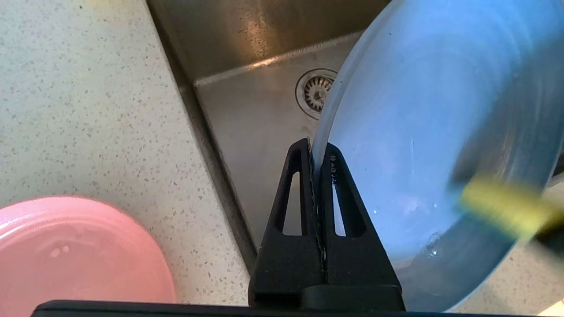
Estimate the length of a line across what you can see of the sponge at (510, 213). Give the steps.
Real size ≈ 3.5 cm
Opposite edges: (501, 230), (526, 186)
Apparent size = sqrt((526 - 501)^2 + (230 - 186)^2) = 51 px
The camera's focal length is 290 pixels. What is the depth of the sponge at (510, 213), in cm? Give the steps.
Depth = focal length * real size / apparent size = 290 * 3.5 / 51 = 19.9 cm
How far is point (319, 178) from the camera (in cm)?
10.7
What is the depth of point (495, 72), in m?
0.172
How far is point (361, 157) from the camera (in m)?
0.150
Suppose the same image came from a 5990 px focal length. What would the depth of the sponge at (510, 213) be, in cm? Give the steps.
Depth = focal length * real size / apparent size = 5990 * 3.5 / 51 = 411.1 cm
